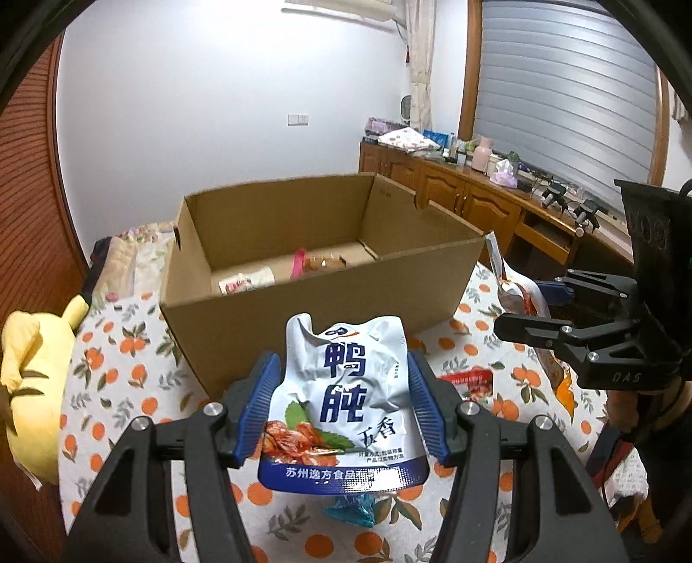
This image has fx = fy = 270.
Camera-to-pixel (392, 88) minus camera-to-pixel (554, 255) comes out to 932 mm.
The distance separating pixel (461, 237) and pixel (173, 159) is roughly 1991 mm.
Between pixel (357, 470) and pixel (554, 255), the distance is 1354 mm.
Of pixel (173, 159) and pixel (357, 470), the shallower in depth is pixel (357, 470).
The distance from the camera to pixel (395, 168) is 1851 mm.
